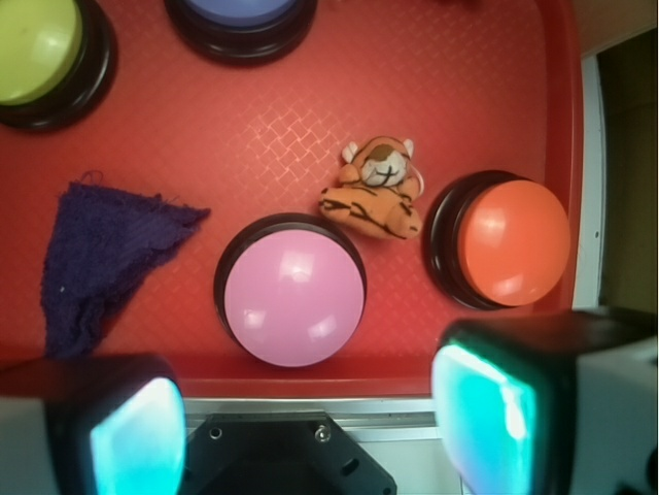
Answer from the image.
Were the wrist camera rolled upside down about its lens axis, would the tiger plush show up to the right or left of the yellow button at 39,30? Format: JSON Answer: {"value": "left"}
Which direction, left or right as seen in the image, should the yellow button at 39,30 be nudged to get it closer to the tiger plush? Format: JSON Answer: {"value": "right"}
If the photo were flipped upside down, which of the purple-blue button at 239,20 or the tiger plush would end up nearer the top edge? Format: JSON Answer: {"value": "the tiger plush"}
